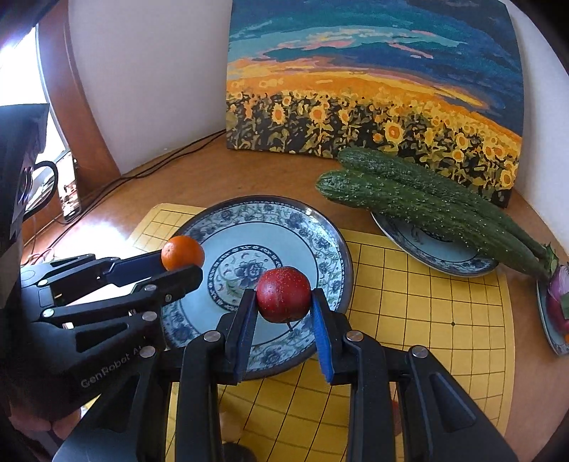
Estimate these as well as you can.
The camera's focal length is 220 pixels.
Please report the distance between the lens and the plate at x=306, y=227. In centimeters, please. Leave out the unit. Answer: 20.2
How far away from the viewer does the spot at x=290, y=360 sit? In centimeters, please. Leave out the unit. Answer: 12.2
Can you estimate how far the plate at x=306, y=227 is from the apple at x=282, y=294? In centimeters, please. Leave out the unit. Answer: 10.1
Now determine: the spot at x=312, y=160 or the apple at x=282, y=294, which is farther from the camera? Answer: spot at x=312, y=160
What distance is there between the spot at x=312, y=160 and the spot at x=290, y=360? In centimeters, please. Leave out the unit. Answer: 26.9
